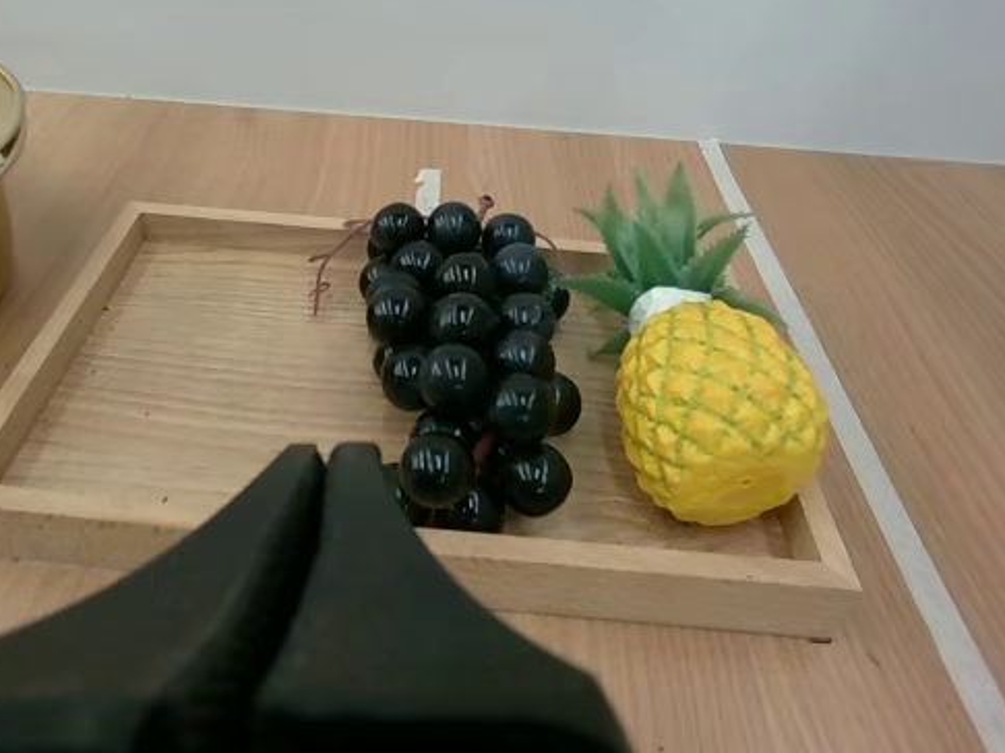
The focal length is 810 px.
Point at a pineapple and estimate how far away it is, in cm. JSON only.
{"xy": [720, 406], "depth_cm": 21.8}
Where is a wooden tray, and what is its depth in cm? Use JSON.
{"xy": [183, 360], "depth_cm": 29.5}
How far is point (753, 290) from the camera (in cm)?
36.4
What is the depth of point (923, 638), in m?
0.233
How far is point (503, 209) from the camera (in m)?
0.406
